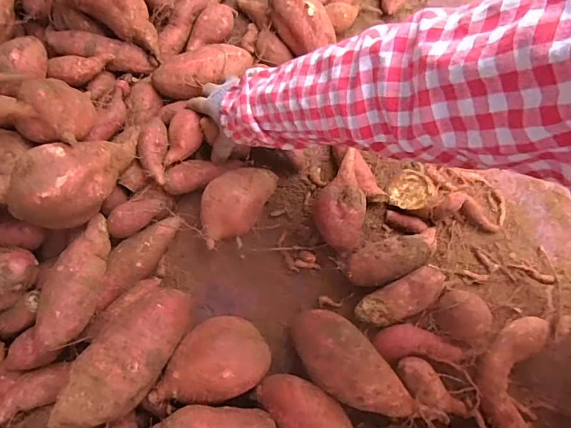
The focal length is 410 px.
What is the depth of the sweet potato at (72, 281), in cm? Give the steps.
Edge pixels: (92, 218), (55, 351)
Actual size ~ 17.0 cm
Size in the image = sqrt((92 - 55)**2 + (351 - 218)**2) = 138 px
Distance from the camera = focal length * actual size / size in the image = 410 * 17.0 / 138 = 50.5 cm
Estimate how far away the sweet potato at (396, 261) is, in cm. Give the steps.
Edge pixels: (345, 272), (435, 247)
Actual size ~ 11.8 cm
Size in the image = sqrt((435 - 345)**2 + (272 - 247)**2) = 93 px
Distance from the camera = focal length * actual size / size in the image = 410 * 11.8 / 93 = 52.0 cm
